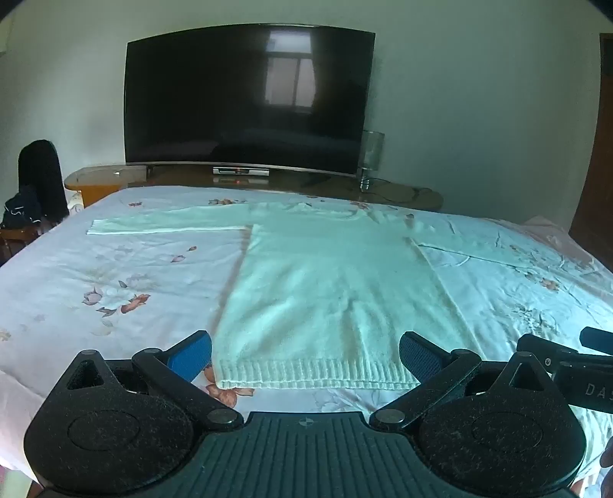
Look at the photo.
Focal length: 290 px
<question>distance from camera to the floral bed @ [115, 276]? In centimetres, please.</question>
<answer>39.8 centimetres</answer>
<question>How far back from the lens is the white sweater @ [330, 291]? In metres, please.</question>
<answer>0.443 metres</answer>
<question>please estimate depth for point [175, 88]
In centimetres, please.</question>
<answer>106.1 centimetres</answer>
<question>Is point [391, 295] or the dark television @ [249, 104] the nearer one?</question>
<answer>Point [391, 295]</answer>
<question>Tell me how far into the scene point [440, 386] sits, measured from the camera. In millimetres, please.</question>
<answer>71 millimetres</answer>
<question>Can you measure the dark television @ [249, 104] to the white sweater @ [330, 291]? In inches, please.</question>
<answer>41.2 inches</answer>
